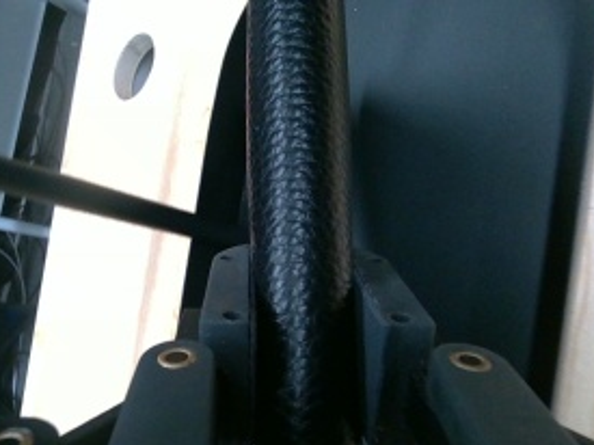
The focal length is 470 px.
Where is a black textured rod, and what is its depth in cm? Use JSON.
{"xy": [301, 217], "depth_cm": 9.0}
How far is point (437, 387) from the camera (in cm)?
6.9
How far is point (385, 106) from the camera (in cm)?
20.4
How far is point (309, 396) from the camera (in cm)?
8.4
